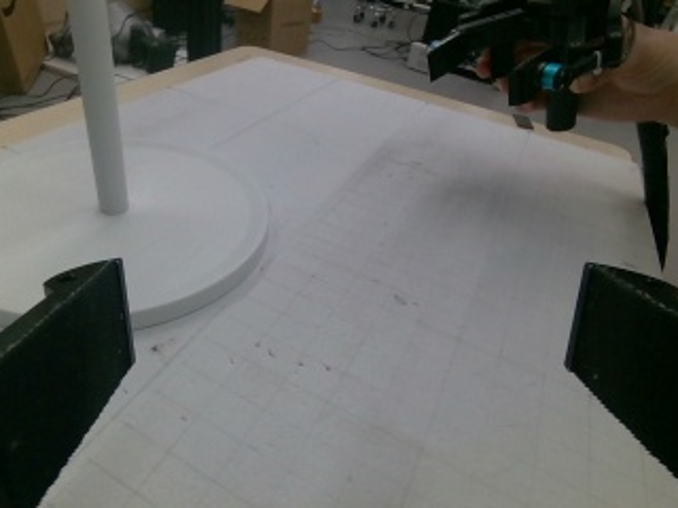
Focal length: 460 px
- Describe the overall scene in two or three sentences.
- A pale tabletop with faint grid lines and small dark marks fills most of the view, with a round white base and upright pole standing on the left. At the upper right, a hand is next to a black device with a blue part. Cardboard boxes and cables are visible on the floor in the background.
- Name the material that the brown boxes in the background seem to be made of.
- They look like cardboard.
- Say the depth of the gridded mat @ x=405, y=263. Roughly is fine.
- about 322 mm
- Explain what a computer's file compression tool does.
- It makes files take up less storage space by encoding their data more efficiently.
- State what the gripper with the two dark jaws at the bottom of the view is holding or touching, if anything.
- The gripper's jaws are open and nothing is held between them.
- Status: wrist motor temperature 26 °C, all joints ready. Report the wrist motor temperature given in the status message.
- The wrist motor temperature is 26 °C.
